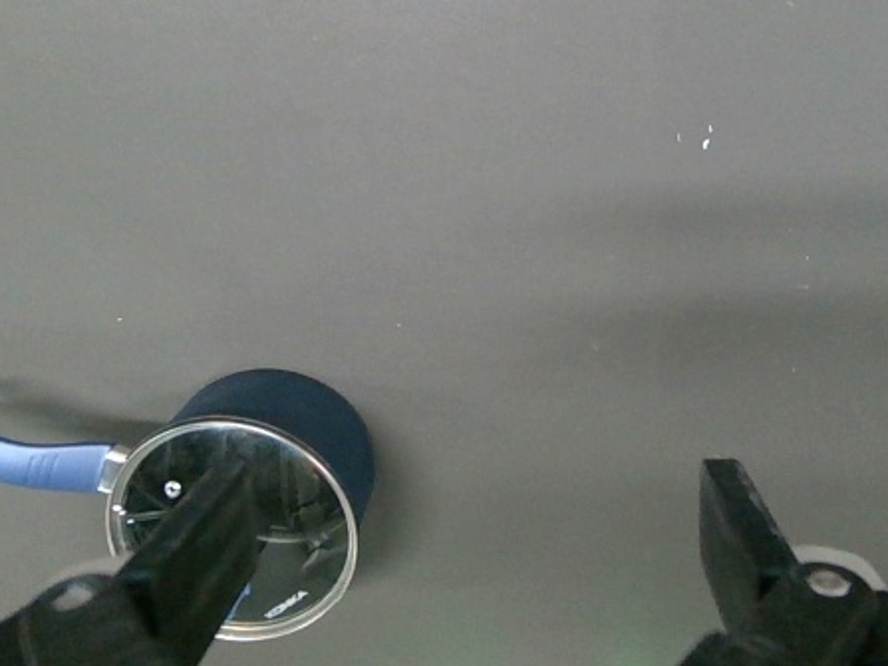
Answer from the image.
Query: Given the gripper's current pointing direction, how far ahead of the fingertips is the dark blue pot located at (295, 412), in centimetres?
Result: 37.2 cm
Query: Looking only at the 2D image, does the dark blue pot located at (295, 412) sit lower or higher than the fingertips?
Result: Higher
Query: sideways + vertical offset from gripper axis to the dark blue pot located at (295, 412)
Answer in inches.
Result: Left 6.1 in, then down 4.2 in
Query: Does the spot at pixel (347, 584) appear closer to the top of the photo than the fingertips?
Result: No
